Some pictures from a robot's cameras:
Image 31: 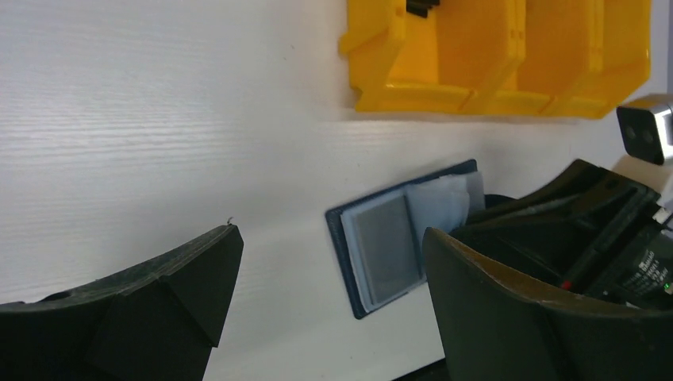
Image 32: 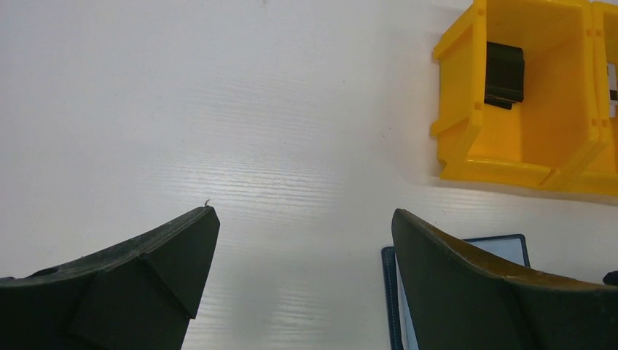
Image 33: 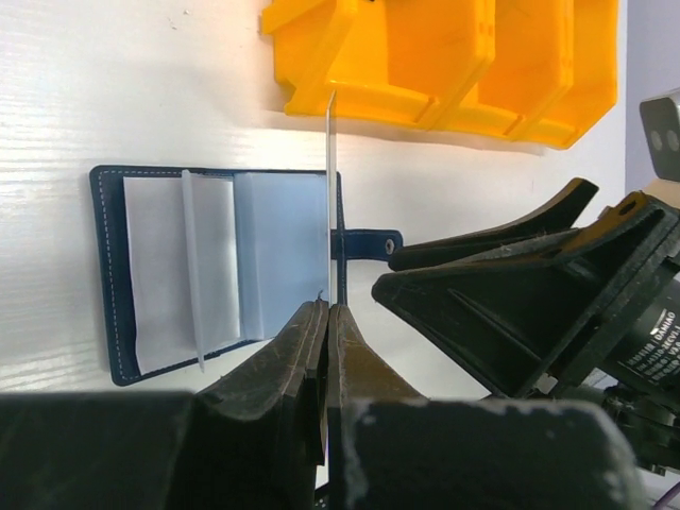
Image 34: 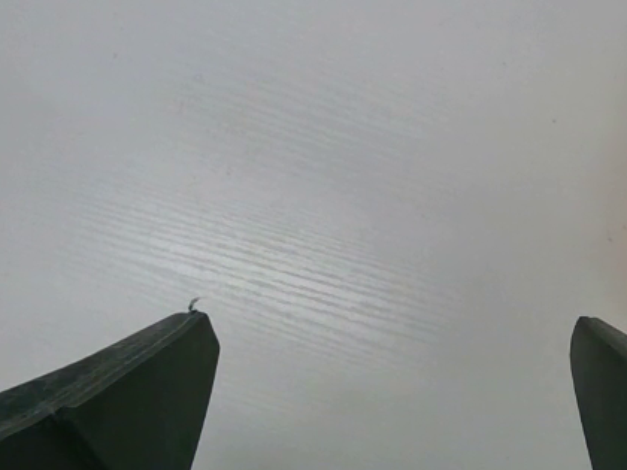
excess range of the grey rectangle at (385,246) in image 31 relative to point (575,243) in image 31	72 mm
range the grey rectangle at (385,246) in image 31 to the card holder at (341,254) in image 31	42 mm
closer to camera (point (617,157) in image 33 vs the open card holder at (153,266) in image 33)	The open card holder at (153,266) in image 33
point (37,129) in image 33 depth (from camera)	203 mm
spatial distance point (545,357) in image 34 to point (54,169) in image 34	251 mm
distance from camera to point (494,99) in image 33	408 mm
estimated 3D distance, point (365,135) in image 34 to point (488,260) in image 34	89 mm
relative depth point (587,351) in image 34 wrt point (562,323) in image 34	-190 mm
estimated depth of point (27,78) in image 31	191 mm
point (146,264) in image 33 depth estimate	228 mm
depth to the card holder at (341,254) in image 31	292 mm
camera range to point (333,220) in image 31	286 mm
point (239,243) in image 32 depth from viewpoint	293 mm
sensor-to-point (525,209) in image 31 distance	256 mm
